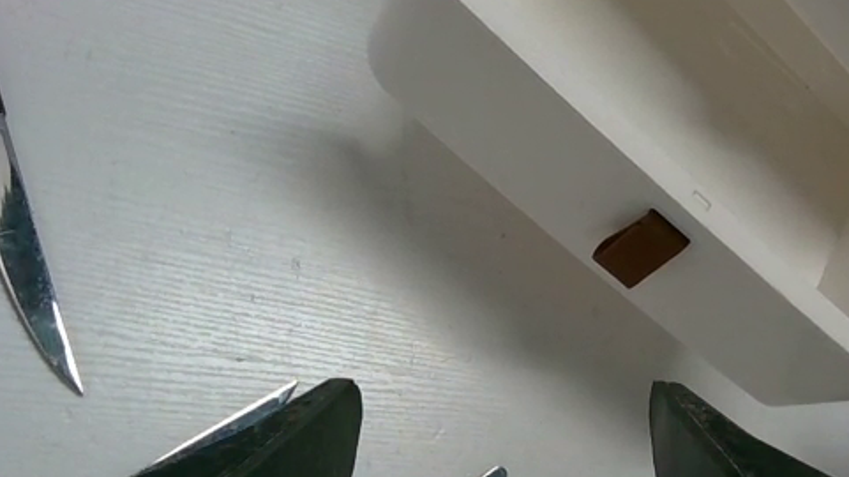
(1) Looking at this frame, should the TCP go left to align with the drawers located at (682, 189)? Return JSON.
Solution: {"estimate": false}
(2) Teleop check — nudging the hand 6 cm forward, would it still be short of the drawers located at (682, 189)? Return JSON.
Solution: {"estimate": true}
